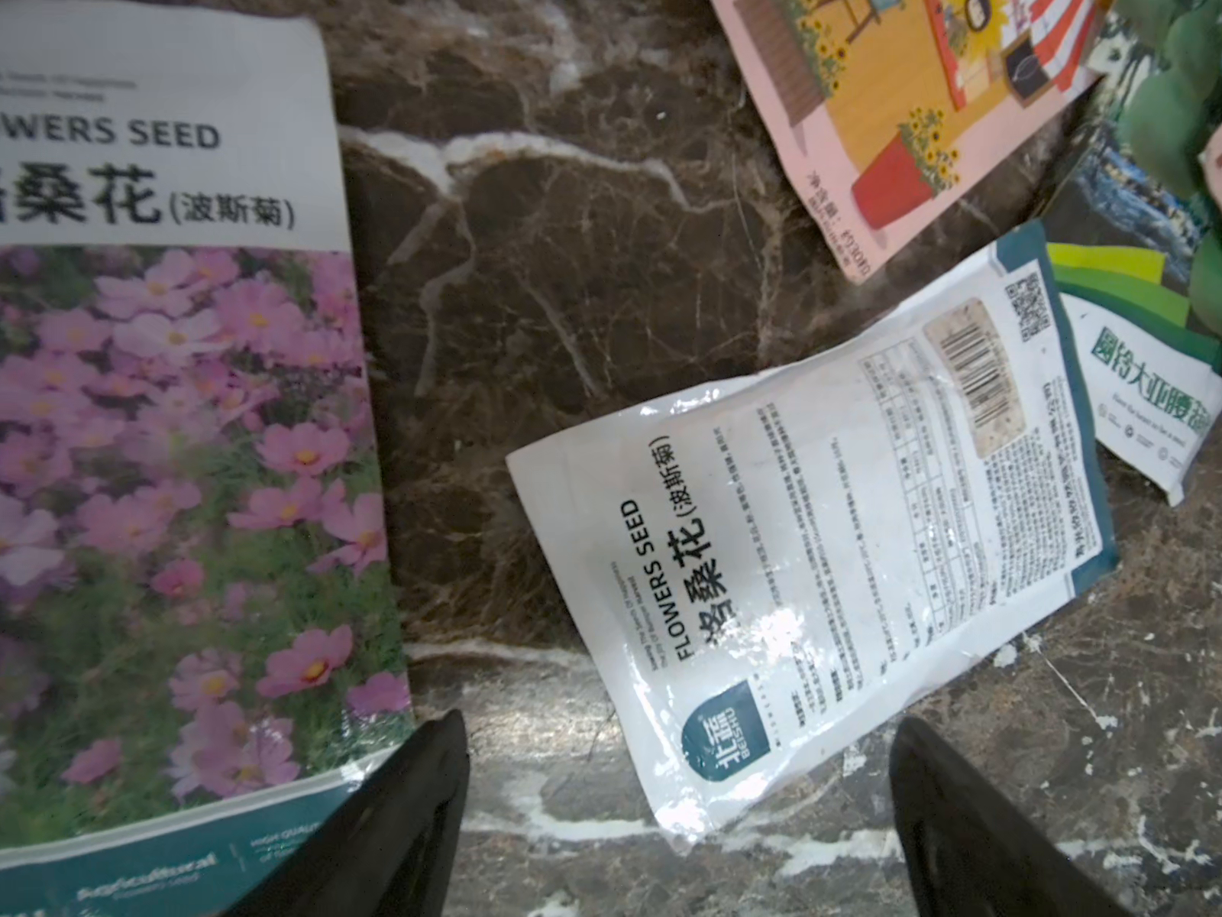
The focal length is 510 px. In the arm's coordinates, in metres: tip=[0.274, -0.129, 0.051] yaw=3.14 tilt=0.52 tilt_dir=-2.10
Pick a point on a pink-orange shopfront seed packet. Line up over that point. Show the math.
Pink-orange shopfront seed packet: pixel (899, 93)
Spot straight below the gripper: (632, 670)
Error right in the image ~ 0.078 m
Error up in the image ~ 0.146 m
Image right, in the arm's axes = (cos(yaw), sin(yaw)) = (cos(3.14), sin(3.14)) = (-1.000, 0.002)
Image up, in the arm's axes = (-sin(yaw), cos(yaw)) = (-0.002, -1.000)
Move = error right * image right + error up * image up = 0.078 * (-1.000, 0.002) + 0.146 * (-0.002, -1.000) = (-0.078, -0.146) m
Target = tip + move = (0.274, -0.129) + (-0.078, -0.146) = (0.196, -0.275) m
Length of the move = sqrt((-0.078)**2 + (-0.146)**2) = 0.166 m
Lined up before moving (within 0.02 m)? 0.166 >= 0.02, so no
